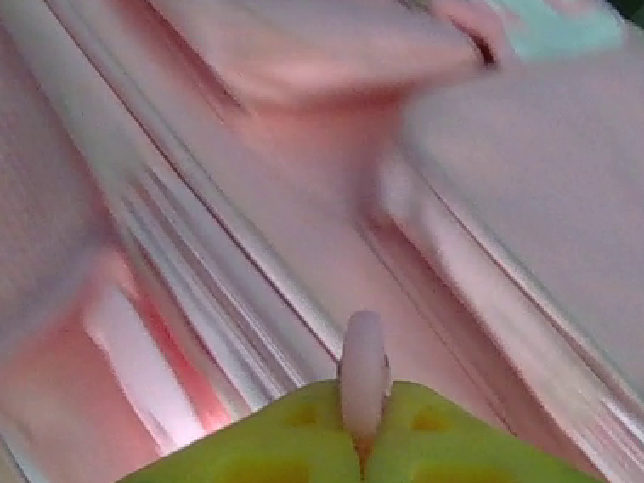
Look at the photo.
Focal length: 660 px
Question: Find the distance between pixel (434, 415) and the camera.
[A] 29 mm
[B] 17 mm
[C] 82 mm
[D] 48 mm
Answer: C

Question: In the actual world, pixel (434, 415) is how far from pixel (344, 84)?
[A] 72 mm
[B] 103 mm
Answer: B

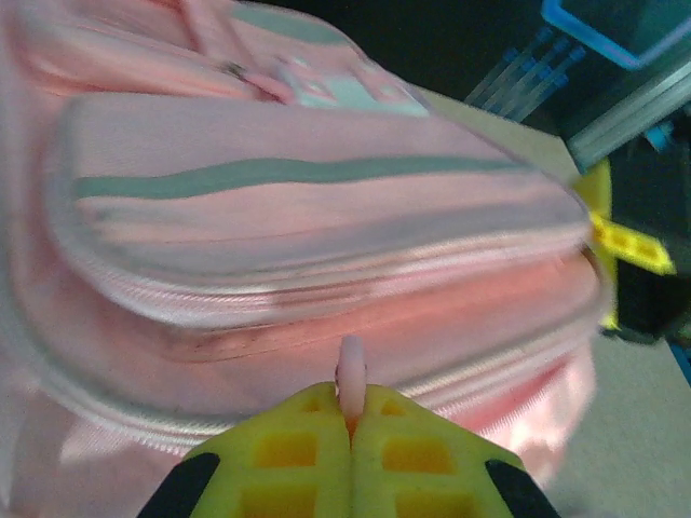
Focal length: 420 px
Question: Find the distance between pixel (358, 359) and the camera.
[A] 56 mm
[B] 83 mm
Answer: B

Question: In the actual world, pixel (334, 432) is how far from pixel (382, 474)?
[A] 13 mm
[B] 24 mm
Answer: A

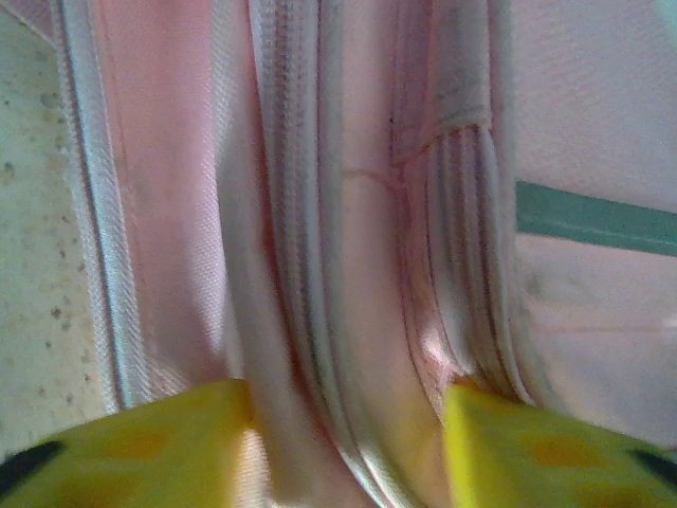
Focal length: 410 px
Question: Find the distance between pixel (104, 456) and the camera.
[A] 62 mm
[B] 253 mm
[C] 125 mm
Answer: A

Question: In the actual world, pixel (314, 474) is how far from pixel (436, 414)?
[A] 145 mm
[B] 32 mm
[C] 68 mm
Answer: B

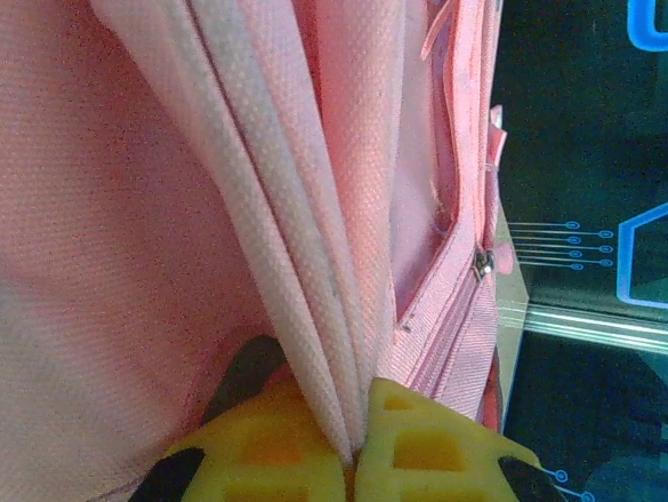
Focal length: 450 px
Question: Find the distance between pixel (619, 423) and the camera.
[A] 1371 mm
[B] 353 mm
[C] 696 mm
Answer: C

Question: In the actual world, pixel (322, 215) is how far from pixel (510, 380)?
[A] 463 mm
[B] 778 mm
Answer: B

